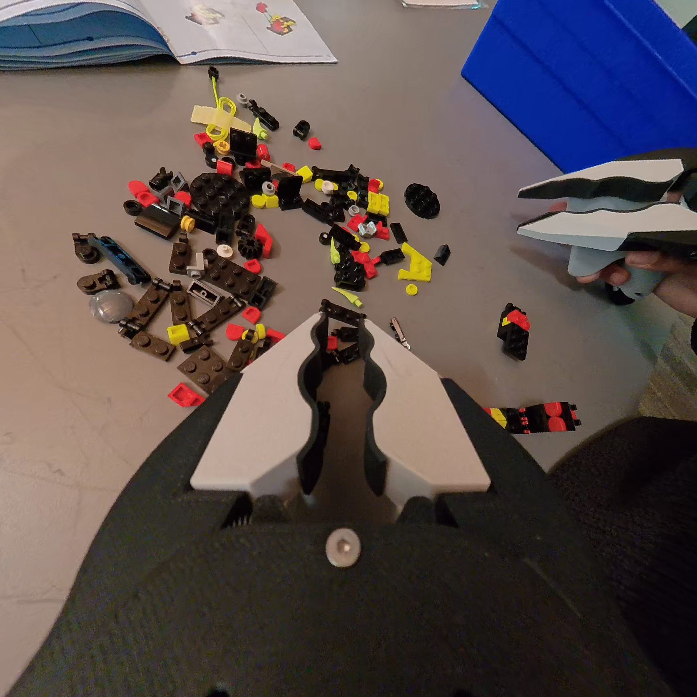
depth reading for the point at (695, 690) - 115 mm
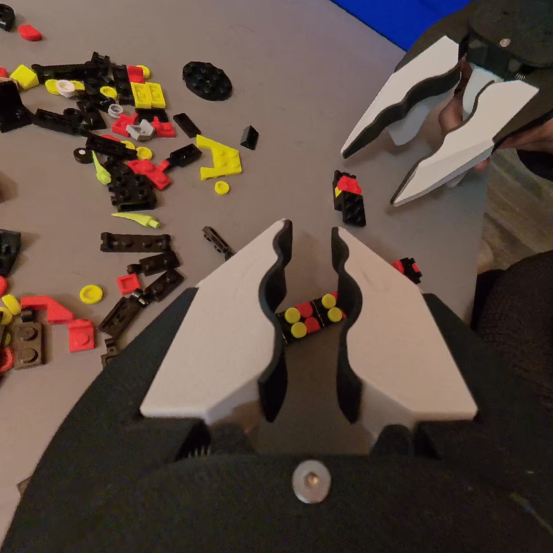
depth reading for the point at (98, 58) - 193 mm
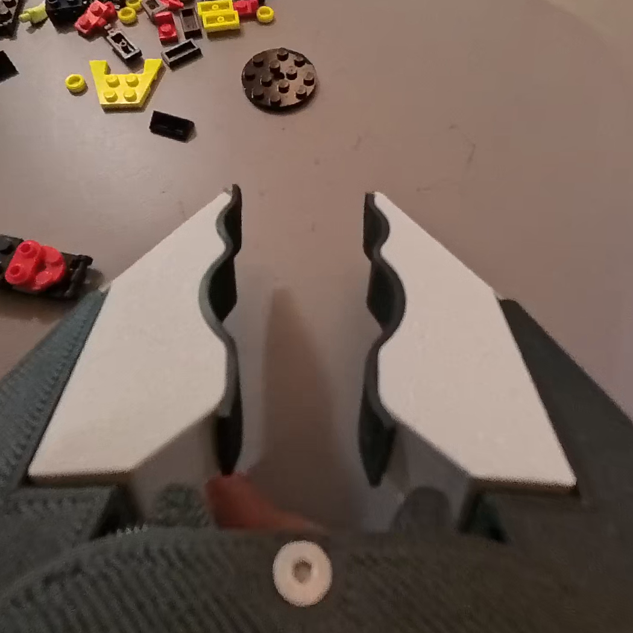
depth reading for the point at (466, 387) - 78 mm
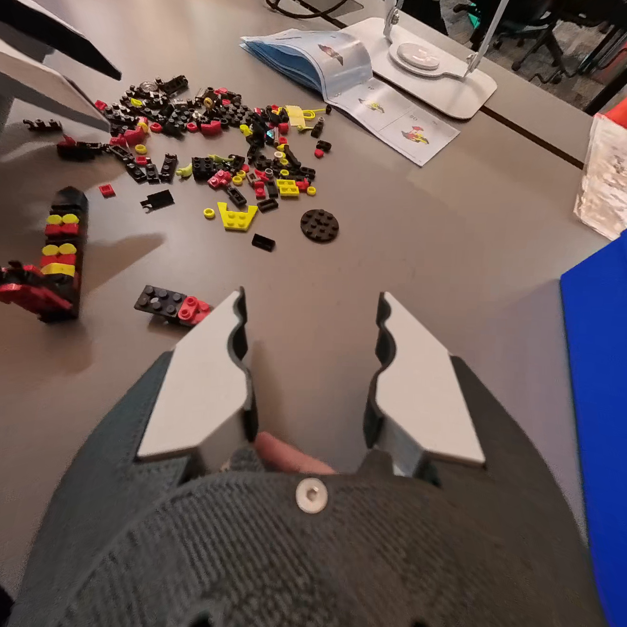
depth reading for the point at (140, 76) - 260 mm
